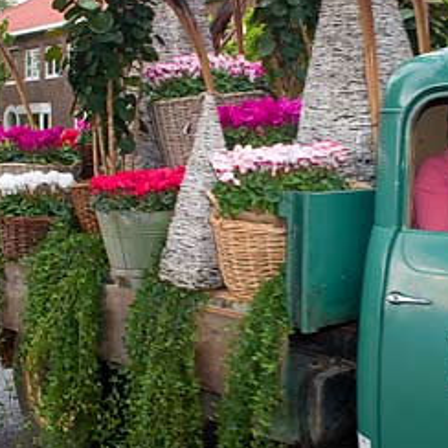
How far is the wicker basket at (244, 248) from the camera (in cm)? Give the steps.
Edge pixels: (248, 213), (248, 301)
Physical size ~ 34.2 cm
Size in pixels = 301 - 213 = 88 px
Focal length ~ 960 px
Depth = focal length * physical size / size in pixels = 960 * 34.2 / 88 = 373.1 cm
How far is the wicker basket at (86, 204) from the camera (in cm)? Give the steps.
Edge pixels: (78, 182), (89, 233)
Physical size ~ 26.2 cm
Size in pixels = sqrt((89 - 78)**2 + (233 - 182)**2) = 52 px
Depth = focal length * physical size / size in pixels = 960 * 26.2 / 52 = 483.7 cm
